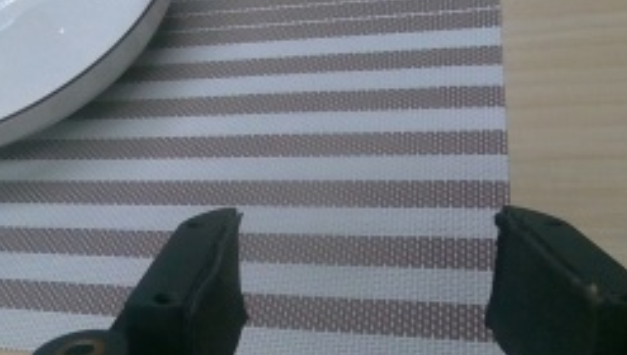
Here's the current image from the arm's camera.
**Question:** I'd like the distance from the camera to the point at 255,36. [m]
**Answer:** 0.261

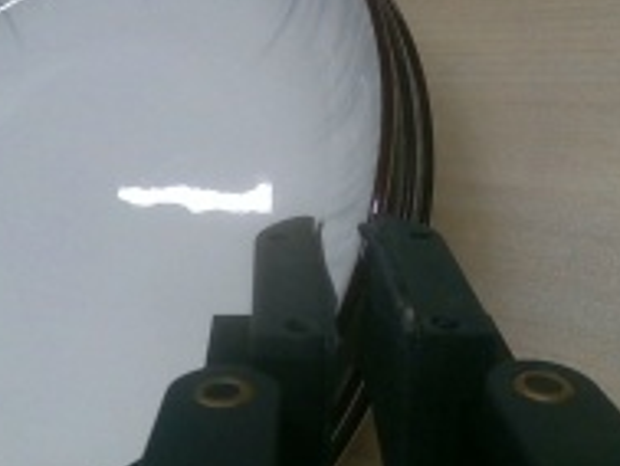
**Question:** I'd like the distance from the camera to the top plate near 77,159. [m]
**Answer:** 0.194

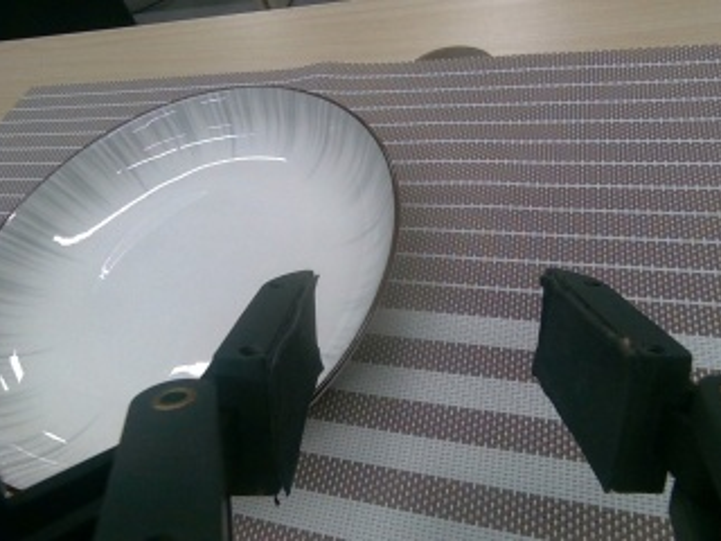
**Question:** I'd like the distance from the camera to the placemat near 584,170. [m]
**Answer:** 0.201

